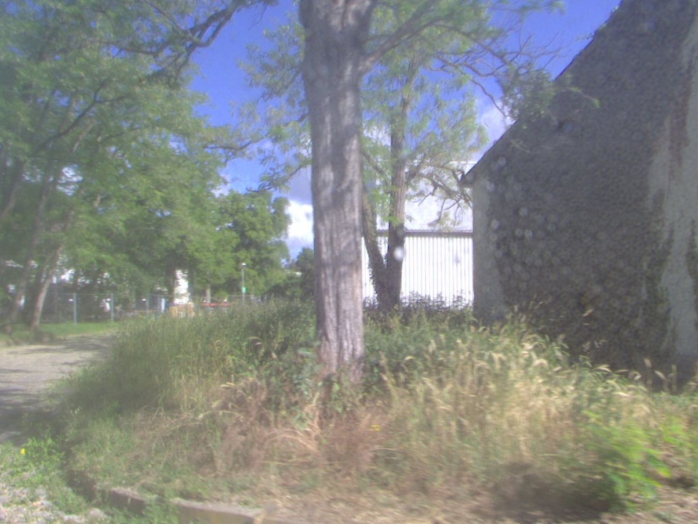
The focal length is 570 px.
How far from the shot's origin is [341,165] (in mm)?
5252

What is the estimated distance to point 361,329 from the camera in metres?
5.41

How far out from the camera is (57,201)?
85.0 feet

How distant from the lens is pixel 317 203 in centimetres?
526

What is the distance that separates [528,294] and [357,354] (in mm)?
7271

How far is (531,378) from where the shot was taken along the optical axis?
190 inches

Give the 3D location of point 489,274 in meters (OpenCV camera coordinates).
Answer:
(3.60, 0.31, 14.56)

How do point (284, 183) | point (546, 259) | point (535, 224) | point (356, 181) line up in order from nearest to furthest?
point (356, 181)
point (546, 259)
point (535, 224)
point (284, 183)

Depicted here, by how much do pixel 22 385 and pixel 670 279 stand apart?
1139 cm

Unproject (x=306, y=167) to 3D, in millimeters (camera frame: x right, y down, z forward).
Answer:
(-380, -826, 5293)

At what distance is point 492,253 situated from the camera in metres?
14.4

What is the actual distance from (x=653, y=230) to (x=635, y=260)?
509mm

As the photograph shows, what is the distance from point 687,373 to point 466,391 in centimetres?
375

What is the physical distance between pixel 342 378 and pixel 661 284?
5082 mm

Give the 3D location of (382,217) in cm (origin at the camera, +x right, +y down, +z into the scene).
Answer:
(81, -99, 1346)

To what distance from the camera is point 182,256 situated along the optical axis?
52928 mm

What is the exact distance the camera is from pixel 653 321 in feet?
25.8

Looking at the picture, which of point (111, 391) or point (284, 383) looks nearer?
point (284, 383)

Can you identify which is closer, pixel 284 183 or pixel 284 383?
pixel 284 383

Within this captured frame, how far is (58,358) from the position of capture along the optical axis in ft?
52.8

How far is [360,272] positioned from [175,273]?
51811mm

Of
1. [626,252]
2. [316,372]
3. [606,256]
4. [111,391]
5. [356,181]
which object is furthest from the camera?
[606,256]

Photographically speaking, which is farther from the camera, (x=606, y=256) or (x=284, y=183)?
(x=284, y=183)
